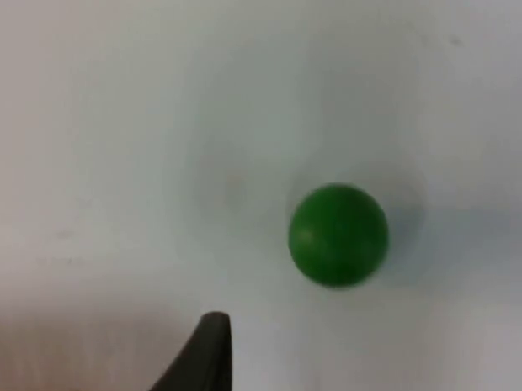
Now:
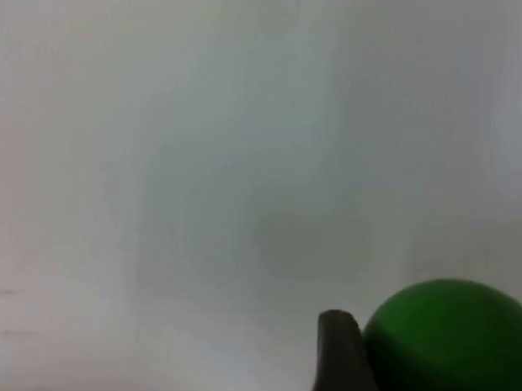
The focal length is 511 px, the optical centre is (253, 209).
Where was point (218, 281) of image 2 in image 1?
[205, 214]
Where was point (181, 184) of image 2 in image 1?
[178, 151]
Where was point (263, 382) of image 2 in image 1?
[238, 278]
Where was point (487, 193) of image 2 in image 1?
[378, 147]
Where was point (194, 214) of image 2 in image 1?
[188, 170]
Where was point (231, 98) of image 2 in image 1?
[209, 93]
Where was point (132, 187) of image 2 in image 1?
[146, 155]
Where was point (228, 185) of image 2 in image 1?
[209, 150]
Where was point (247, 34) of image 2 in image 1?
[217, 50]
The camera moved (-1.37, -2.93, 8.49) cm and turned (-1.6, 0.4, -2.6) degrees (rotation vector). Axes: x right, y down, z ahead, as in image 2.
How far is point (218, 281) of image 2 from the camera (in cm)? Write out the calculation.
In image 1: (205, 214)
Lens distortion: small
With the camera's turn undone = (205, 214) rotated by (1.6, -0.4, 2.6) degrees = (202, 197)
Disparity in y = 197 - 281 = -84 px
Pixels from centre = 197 - 209 = -12 px
Depth = (focal length * move down - pixels from centre * move ahead) / disparity = (511 * (-2.93) - (-12) * 8.49) / (-84) = (-1497.23 - (-101.88)) / (-84) = -1395.35 / (-84) = 16.6 cm
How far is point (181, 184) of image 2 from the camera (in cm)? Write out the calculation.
In image 1: (178, 151)
Lens distortion: small
With the camera's turn undone = (178, 151) rotated by (1.6, -0.4, 2.6) degrees = (177, 133)
Disparity in y = 133 - 184 = -51 px
Pixels from centre = 133 - 209 = -76 px
Depth = (focal length * move down - pixels from centre * move ahead) / disparity = (511 * (-2.93) - (-76) * 8.49) / (-51) = (-1497.23 - (-645.24)) / (-51) = -851.99 / (-51) = 16.7 cm
